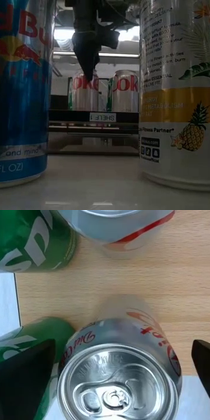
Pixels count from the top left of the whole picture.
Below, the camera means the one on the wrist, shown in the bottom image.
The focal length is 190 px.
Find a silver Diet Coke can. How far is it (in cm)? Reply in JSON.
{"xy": [119, 370], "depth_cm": 8.2}
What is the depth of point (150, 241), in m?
0.18
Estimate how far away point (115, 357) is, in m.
0.08
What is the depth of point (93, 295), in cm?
20.2
